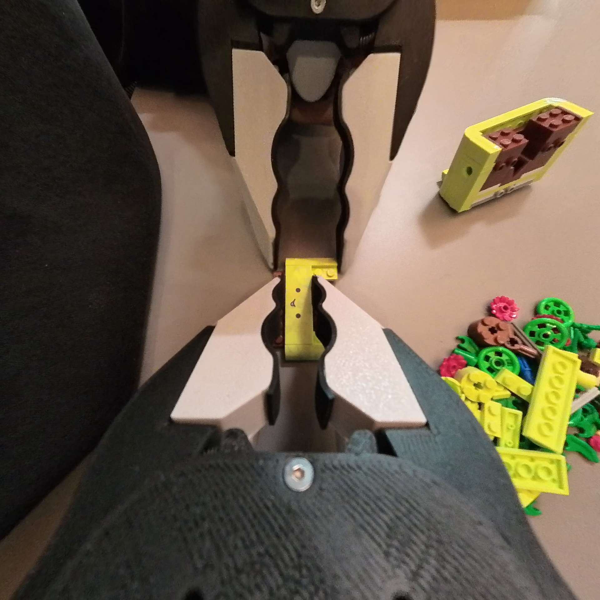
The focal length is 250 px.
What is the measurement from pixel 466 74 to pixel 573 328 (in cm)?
21.7

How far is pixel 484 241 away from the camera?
0.166m

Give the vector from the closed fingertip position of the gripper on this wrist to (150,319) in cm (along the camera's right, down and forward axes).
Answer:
(-9.5, 2.7, 0.7)

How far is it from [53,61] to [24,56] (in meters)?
0.011

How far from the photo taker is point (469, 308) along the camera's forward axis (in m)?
0.153

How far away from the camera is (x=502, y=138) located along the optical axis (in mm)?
140

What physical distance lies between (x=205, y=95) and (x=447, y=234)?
0.229m

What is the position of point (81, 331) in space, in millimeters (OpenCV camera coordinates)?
(-106, 15, 122)

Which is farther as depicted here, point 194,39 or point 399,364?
point 194,39

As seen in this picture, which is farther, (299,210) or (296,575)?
(299,210)

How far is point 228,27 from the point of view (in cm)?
10.4

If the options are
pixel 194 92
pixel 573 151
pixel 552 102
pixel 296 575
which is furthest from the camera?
pixel 194 92

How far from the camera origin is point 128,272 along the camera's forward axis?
0.486 ft

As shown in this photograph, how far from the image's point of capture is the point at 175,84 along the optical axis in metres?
0.221

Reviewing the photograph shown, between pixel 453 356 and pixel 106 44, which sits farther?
pixel 106 44

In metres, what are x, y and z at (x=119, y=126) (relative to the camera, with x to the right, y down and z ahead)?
(-0.108, -0.104, 0.150)

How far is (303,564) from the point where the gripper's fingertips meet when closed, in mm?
126

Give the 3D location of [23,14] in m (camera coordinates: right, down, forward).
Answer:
(-0.118, -0.122, 0.108)

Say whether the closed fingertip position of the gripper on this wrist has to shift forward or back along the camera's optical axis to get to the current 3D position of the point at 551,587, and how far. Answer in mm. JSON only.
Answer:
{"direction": "back", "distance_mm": 113}

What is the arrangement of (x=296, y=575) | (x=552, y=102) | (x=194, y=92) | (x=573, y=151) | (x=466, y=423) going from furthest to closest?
(x=194, y=92) > (x=573, y=151) > (x=552, y=102) > (x=466, y=423) > (x=296, y=575)

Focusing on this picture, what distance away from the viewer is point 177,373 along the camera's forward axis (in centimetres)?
7.5

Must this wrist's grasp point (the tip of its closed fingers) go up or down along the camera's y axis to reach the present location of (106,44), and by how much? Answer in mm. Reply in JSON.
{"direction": "up", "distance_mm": 186}

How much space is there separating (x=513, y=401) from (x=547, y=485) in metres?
0.036

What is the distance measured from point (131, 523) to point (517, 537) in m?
0.068

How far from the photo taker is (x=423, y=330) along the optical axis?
0.150 metres

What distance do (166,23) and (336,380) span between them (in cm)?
27.1

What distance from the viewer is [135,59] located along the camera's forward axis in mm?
205
